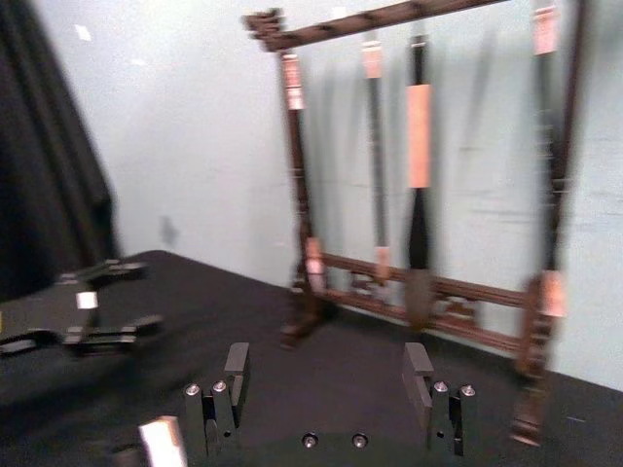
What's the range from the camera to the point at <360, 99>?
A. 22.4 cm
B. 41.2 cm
B. 41.2 cm
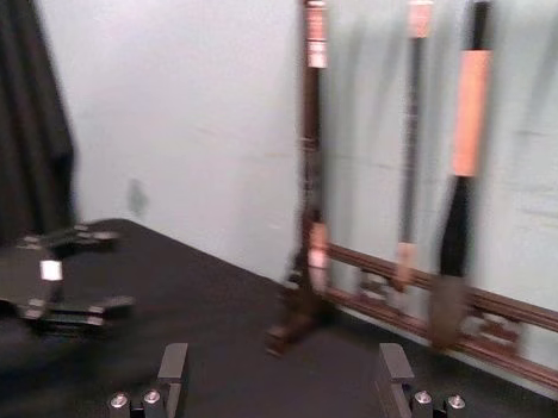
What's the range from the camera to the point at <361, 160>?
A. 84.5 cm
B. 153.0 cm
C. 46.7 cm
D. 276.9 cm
C. 46.7 cm
